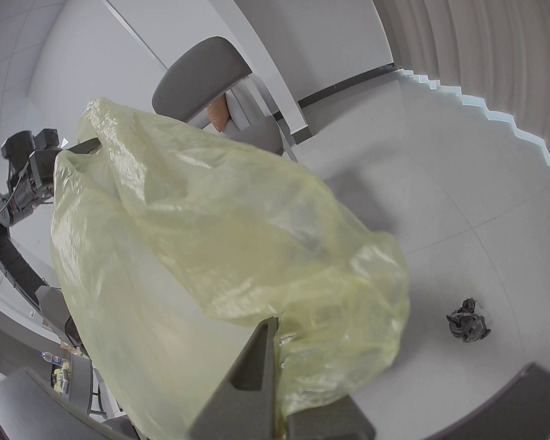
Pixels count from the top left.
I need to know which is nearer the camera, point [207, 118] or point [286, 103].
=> Point [286, 103]
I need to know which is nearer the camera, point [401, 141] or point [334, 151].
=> Point [401, 141]
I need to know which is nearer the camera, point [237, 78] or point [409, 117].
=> Point [237, 78]
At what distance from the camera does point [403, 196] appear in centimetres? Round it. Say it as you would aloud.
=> Sixty-three centimetres
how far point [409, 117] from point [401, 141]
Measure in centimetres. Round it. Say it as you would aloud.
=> Twenty-eight centimetres
